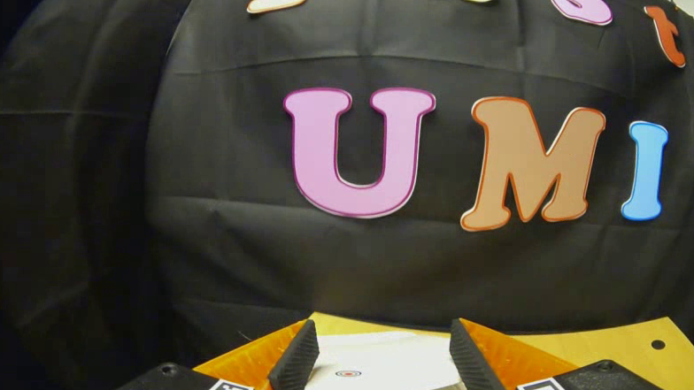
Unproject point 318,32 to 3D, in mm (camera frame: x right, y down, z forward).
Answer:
(-78, -412, 529)

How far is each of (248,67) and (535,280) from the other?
91.2 centimetres

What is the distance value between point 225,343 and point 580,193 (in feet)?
3.761

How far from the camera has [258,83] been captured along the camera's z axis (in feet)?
1.917

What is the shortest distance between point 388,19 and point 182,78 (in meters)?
0.559

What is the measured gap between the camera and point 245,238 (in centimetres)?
65.8

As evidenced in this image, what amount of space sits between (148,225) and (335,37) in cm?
76.8

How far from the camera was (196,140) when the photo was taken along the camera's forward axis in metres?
0.632

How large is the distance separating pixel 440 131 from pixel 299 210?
35.7 centimetres

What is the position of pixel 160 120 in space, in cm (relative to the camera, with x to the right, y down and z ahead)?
(-53.2, -22.9, 63.3)

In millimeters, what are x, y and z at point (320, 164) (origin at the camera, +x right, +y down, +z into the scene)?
(-58, -74, 590)

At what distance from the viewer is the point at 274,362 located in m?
0.098

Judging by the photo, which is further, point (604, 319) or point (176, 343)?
point (176, 343)

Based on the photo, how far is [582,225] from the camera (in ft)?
1.559

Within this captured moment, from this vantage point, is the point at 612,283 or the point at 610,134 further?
the point at 612,283

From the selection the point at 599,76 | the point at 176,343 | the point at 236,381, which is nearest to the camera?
the point at 236,381

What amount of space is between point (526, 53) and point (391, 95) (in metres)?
0.319

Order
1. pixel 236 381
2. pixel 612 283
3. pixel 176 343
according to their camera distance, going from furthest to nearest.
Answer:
pixel 176 343
pixel 612 283
pixel 236 381

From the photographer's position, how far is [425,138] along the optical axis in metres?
0.524

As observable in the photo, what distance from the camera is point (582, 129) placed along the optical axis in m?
0.420

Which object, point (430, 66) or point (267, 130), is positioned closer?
point (430, 66)

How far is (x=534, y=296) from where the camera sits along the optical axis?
549 millimetres

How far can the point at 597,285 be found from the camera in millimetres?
476
